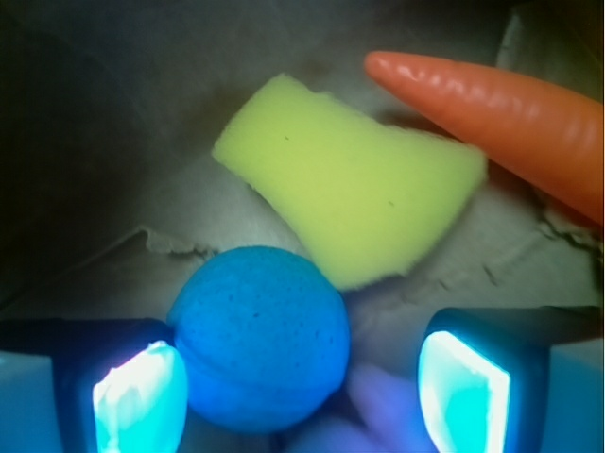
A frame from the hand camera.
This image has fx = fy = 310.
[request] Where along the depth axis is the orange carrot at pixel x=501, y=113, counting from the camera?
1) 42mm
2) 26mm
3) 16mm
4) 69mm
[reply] 4) 69mm
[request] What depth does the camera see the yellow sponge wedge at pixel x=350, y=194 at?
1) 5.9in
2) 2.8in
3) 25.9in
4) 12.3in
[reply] 2) 2.8in
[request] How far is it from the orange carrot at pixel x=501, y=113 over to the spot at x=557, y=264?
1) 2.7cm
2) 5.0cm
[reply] 2) 5.0cm
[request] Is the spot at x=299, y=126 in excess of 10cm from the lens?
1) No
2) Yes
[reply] 1) No
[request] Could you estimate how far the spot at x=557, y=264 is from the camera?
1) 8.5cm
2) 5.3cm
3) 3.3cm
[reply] 1) 8.5cm
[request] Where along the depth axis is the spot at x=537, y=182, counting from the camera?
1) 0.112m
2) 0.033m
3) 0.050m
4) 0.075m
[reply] 4) 0.075m
